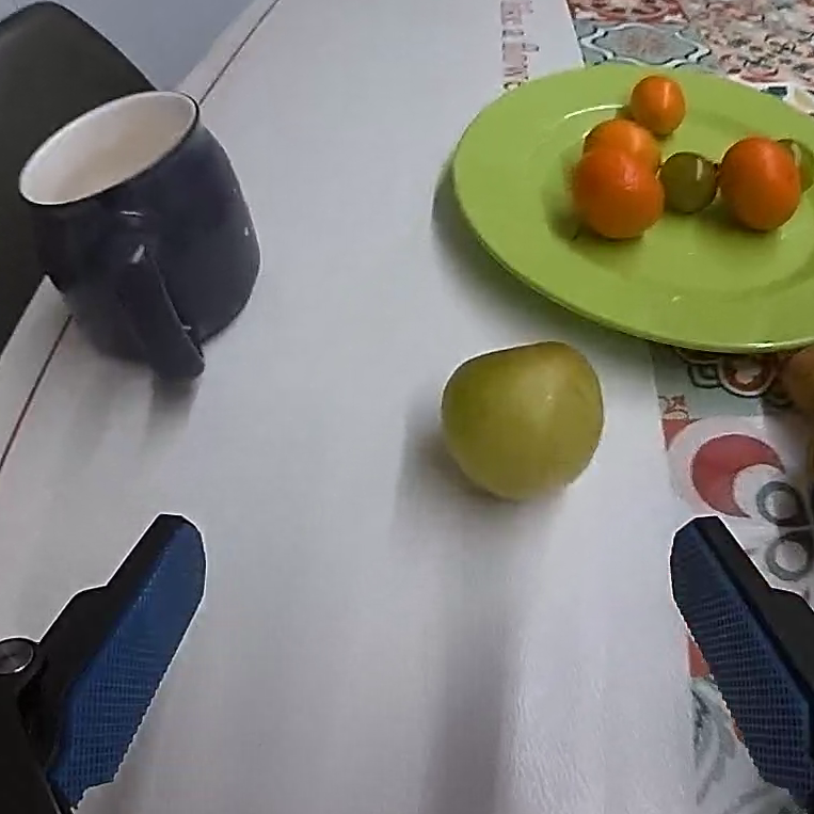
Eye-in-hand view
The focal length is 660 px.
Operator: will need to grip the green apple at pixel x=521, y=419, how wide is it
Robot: Somewhere near 4.8 cm.
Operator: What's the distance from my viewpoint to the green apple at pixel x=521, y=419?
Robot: It's 17.8 cm away.
